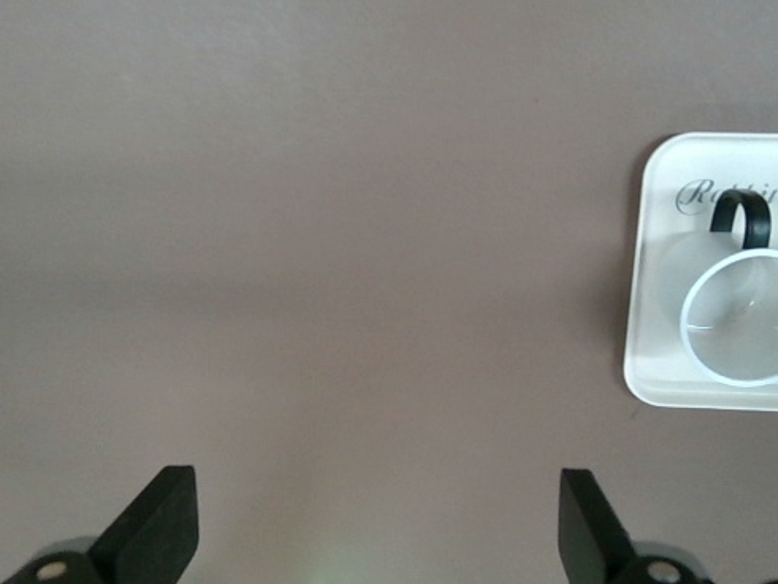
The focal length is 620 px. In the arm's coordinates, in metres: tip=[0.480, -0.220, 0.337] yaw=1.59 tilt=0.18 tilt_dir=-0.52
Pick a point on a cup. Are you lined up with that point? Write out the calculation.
Cup: at (748, 308)
Where the gripper would land: (441, 245)
Error right in the picture ~ 0.242 m
Error up in the picture ~ -0.050 m
Picture right, in the arm's axes = (cos(yaw), sin(yaw)) = (cos(1.59), sin(1.59)) = (-0.019, 1.000)
Picture up, in the arm's axes = (-sin(yaw), cos(yaw)) = (-1.000, -0.019)
Move = error right * picture right + error up * picture up = 0.242 * (-0.019, 1.000) + (-0.050) * (-1.000, -0.019) = (0.045, 0.243) m
Target = tip + move = (0.480, -0.220) + (0.045, 0.243) = (0.525, 0.023) m
Distance to move = sqrt(0.045**2 + 0.243**2) = 0.247 m
Lined up (within 0.02 m)? 0.247 >= 0.02, so no
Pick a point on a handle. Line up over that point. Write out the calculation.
Handle: at (754, 207)
Where the gripper would land: (441, 245)
Error right in the picture ~ 0.208 m
Error up in the picture ~ 0.041 m
Picture right, in the arm's axes = (cos(yaw), sin(yaw)) = (cos(1.59), sin(1.59)) = (-0.019, 1.000)
Picture up, in the arm's axes = (-sin(yaw), cos(yaw)) = (-1.000, -0.019)
Move = error right * picture right + error up * picture up = 0.208 * (-0.019, 1.000) + 0.041 * (-1.000, -0.019) = (-0.045, 0.207) m
Target = tip + move = (0.480, -0.220) + (-0.045, 0.207) = (0.435, -0.013) m
Distance to move = sqrt((-0.045)**2 + 0.207**2) = 0.212 m
Lined up to begin with (within 0.02 m)? 0.212 >= 0.02, so no
